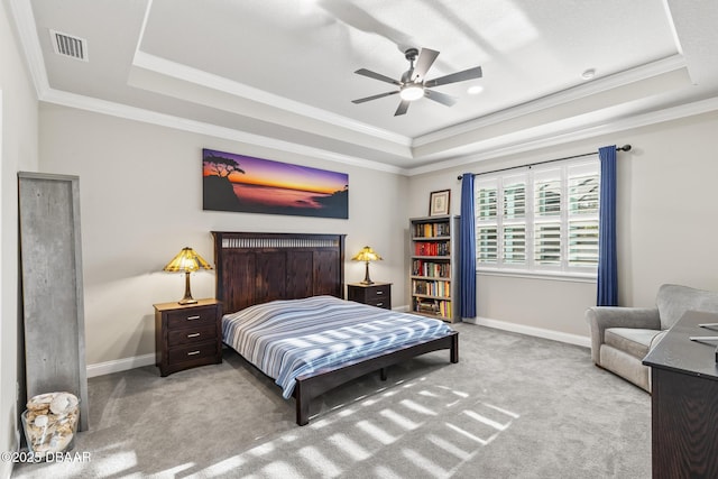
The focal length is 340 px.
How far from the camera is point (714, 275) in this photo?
11.3 ft

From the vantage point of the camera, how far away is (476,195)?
5.52 m

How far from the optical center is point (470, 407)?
2715 mm

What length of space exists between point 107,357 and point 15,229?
73.2 inches

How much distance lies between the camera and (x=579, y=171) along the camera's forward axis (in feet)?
14.5

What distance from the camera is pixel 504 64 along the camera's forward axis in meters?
3.28

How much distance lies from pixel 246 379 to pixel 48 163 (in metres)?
2.74

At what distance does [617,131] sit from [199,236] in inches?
202

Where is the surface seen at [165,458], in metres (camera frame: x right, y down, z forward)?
(-1.17, 1.33, 2.09)

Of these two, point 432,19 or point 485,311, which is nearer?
point 432,19

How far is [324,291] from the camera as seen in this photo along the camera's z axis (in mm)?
5121

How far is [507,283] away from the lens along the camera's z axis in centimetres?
512

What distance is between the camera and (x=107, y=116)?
3.50 m

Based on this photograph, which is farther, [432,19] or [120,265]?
[120,265]

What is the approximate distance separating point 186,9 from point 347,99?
74.9 inches

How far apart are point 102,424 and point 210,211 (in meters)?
2.37

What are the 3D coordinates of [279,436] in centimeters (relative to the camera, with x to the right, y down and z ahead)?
(-53, 133, 232)

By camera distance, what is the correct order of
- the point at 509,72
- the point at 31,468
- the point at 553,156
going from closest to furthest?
the point at 31,468 → the point at 509,72 → the point at 553,156

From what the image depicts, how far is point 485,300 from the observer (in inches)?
212

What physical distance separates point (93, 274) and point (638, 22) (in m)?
5.24

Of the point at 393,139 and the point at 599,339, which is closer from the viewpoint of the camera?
the point at 599,339

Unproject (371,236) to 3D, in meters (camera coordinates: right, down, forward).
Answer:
(0.22, -0.06, 5.93)

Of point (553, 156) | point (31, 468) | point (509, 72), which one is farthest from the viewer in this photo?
point (553, 156)
